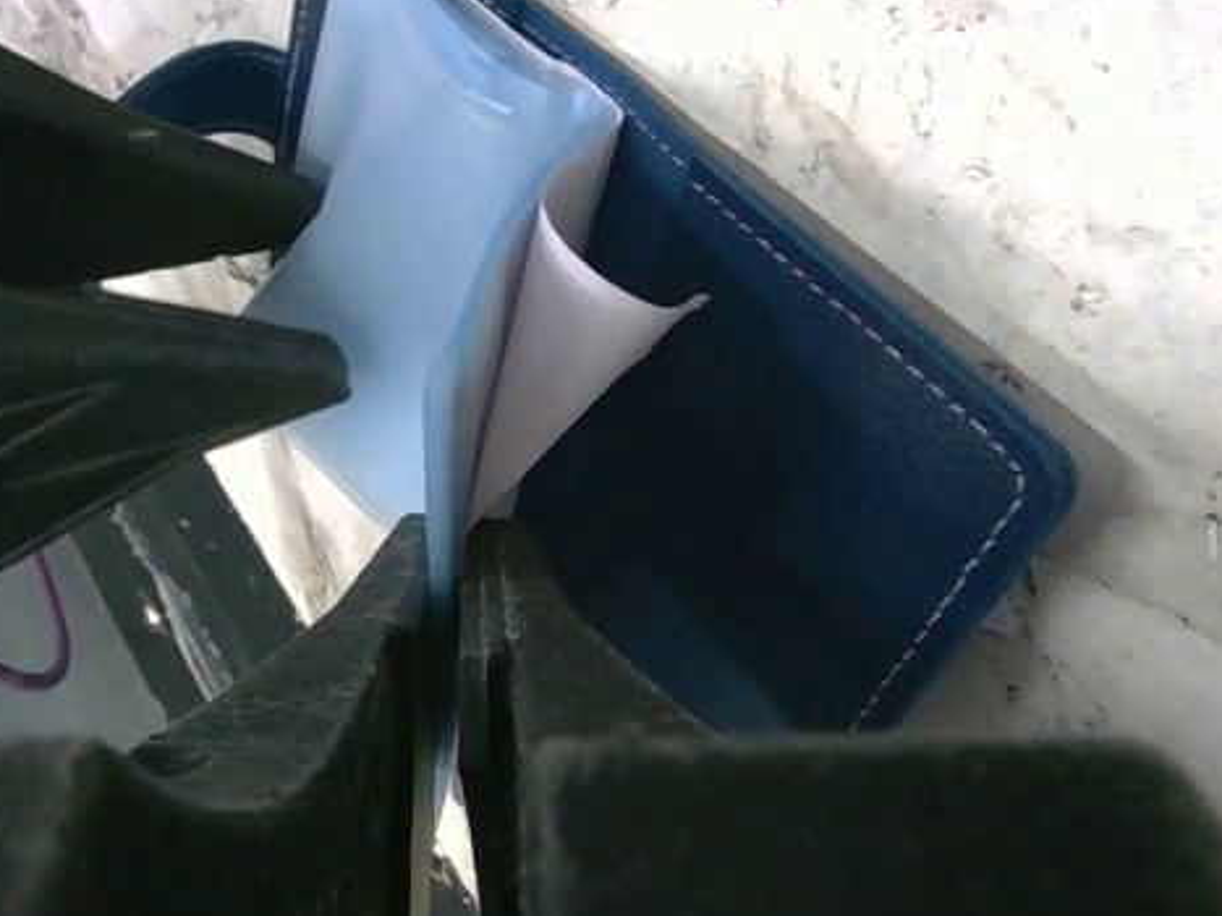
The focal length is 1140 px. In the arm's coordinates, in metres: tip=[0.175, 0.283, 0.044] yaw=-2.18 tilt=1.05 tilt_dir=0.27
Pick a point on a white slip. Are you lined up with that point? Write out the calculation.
White slip: pixel (574, 320)
Going straight down, the gripper lands at: (610, 490)
Offset right in the image ≈ 0.009 m (as if seen from straight overhead; perspective puts the point's pixel left of the landing spot)
Offset up in the image ≈ 0.028 m
Image right, in the arm's axes = (cos(yaw), sin(yaw)) = (cos(-2.18), sin(-2.18)) = (-0.572, -0.820)
Image up, in the arm's axes = (-sin(yaw), cos(yaw)) = (0.820, -0.572)
Move = offset right × image right + offset up × image up = 0.009 × (-0.572, -0.820) + 0.028 × (0.820, -0.572) = (0.018, -0.023) m
New position = tip + move = (0.175, 0.283) + (0.018, -0.023) = (0.193, 0.260) m
Length of the move = √(0.018² + (-0.023)²) = 0.029 m
Lined up (within 0.02 m)? 0.029 ≥ 0.02, so no
